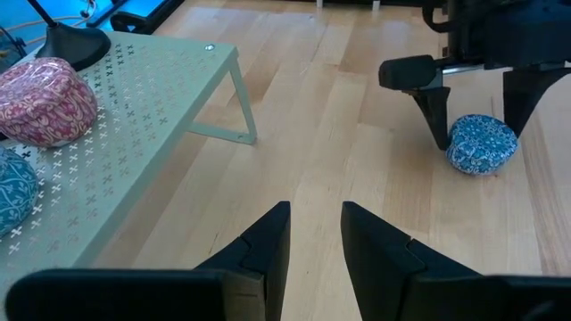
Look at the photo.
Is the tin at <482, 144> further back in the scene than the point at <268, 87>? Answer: no
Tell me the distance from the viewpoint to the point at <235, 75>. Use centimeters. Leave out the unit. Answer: 28.8
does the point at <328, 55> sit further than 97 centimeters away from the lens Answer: no
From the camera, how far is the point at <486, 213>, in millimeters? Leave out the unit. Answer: 295
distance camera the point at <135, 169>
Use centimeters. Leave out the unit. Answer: 19.6
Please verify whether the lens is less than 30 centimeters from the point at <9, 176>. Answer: yes
